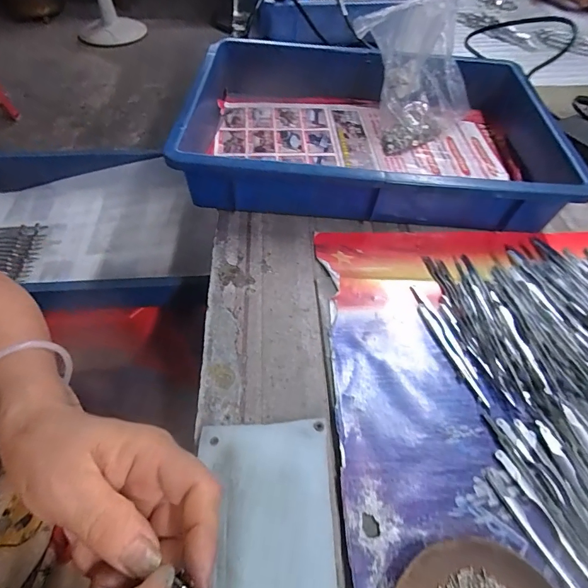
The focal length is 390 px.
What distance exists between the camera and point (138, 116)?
1690 mm

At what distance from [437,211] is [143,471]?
1.184ft

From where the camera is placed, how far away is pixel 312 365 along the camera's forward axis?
0.333 meters

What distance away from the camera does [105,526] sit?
183 millimetres

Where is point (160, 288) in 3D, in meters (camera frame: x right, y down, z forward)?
(-0.171, -0.008, 0.499)

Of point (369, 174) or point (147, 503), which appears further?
point (369, 174)

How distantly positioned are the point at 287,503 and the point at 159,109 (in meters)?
1.754

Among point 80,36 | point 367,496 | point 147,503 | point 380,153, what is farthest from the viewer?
point 80,36

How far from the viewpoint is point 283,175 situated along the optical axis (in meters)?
0.368

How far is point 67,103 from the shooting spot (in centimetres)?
158.5

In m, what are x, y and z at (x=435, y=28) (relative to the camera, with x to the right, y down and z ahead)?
(0.178, -0.334, 0.466)

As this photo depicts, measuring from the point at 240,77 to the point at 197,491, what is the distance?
0.553m

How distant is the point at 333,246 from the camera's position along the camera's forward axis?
410 millimetres

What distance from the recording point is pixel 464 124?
549mm

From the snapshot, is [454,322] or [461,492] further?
[454,322]

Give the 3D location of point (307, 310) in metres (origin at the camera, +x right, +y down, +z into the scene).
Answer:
(0.013, 0.015, 0.366)

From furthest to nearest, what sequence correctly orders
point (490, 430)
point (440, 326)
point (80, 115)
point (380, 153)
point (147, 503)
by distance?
point (80, 115), point (380, 153), point (440, 326), point (490, 430), point (147, 503)

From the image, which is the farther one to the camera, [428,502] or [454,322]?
[454,322]

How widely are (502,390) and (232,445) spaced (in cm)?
22.2

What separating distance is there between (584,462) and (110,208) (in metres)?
0.698

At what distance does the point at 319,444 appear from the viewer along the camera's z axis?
0.291 meters

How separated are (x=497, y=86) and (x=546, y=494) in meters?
0.529

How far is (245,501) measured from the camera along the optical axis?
0.268 m
